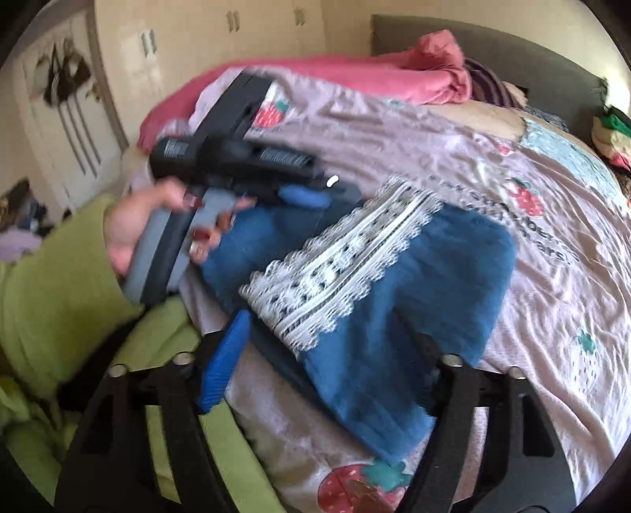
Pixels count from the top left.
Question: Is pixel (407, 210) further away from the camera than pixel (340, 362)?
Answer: Yes.

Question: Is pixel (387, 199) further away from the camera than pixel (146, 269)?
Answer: Yes.

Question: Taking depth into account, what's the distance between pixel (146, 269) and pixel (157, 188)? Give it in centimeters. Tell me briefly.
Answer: Going straight from pixel (146, 269) to pixel (157, 188) covers 6.3 centimetres.

